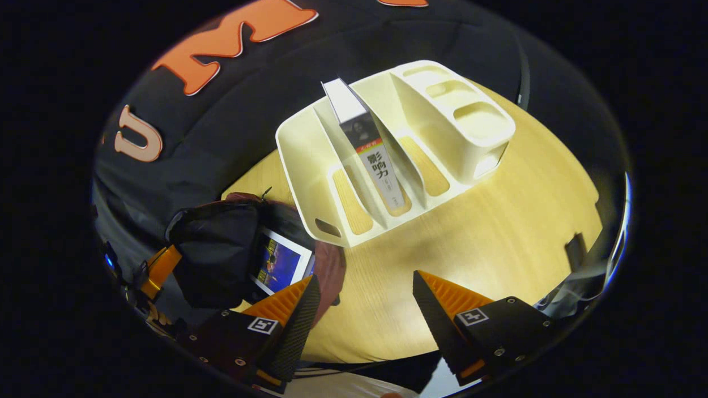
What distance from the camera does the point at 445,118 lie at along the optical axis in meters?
0.210

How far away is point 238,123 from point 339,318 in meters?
0.610

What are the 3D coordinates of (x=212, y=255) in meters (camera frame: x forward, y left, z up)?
(0.244, 0.261, -0.114)

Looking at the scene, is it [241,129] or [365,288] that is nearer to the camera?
[365,288]

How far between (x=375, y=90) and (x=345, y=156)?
0.188 metres

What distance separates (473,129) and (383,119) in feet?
0.659

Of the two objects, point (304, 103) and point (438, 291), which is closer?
point (438, 291)

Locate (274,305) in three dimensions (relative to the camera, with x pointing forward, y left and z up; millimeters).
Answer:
(88, 50, -75)

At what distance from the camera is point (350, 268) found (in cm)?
33.6

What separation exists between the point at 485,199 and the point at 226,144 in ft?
2.291

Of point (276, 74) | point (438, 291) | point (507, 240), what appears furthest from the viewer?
point (276, 74)

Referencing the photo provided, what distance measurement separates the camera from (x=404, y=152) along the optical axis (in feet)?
0.749

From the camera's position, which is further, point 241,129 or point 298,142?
point 241,129

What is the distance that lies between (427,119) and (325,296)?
0.417 meters

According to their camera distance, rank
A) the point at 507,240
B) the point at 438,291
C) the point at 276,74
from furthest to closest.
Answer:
the point at 276,74, the point at 507,240, the point at 438,291

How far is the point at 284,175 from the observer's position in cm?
51.6

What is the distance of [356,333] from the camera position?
0.899 feet

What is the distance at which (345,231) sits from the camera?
1.210 ft

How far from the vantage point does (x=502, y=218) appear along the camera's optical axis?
0.834ft

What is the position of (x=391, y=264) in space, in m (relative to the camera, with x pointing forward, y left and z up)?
(0.310, -0.069, -0.136)

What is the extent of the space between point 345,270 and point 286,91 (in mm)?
507

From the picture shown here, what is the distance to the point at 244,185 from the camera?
22.98 inches

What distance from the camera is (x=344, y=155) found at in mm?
415
